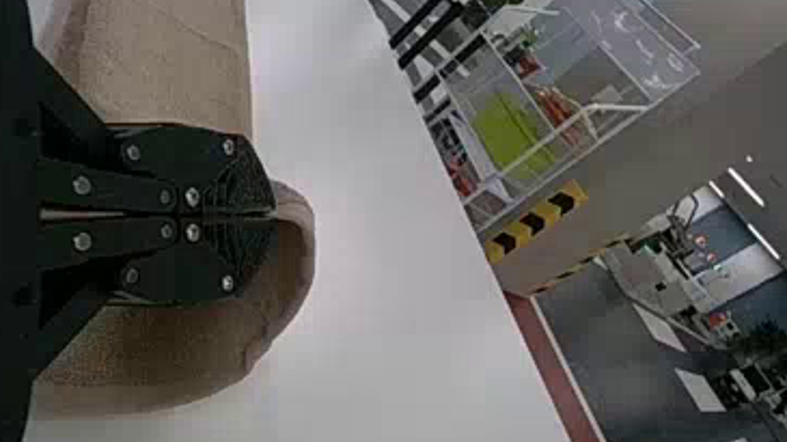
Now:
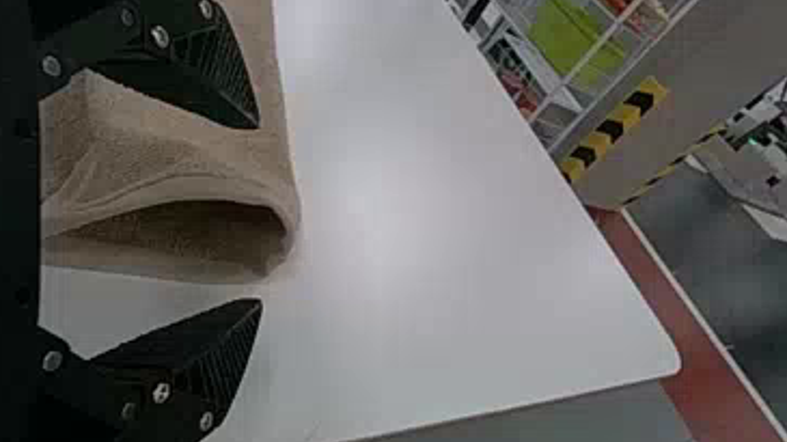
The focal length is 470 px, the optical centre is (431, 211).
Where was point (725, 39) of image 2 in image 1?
[639, 162]
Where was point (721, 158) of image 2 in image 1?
[621, 259]
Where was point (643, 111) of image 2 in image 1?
[564, 211]
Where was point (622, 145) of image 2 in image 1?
[540, 239]
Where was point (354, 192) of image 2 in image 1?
[310, 309]
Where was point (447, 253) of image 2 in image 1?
[393, 382]
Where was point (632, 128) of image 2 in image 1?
[553, 225]
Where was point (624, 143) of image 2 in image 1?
[543, 237]
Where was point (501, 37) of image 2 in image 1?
[445, 117]
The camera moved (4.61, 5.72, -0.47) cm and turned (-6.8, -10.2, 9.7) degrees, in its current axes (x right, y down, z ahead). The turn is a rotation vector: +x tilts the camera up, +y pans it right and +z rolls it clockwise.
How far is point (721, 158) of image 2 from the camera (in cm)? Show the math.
In image 1: (621, 259)
Lens distortion: small
Without the rotation = (621, 259) rotated by (6.8, 10.2, -9.7) degrees = (728, 162)
Parallax in x = 728 - 721 = 7 px, too small to triangulate
Estimated depth ≈ 616.2 cm
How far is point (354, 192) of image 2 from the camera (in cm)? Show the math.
In image 1: (310, 309)
Lens distortion: small
Without the rotation = (310, 309) rotated by (6.8, 10.2, -9.7) degrees = (410, 261)
Parallax in y = 261 - 192 = 69 px
Pixels from centre = 261 - 211 = 50 px
Depth = (focal length * move down - pixels from centre * move ahead) / parallax = (470 * 5.72 - 50 * (-0.47)) / 69 = (2688.4 - (-23.5)) / 69 = 2711.9 / 69 = 39.3 cm
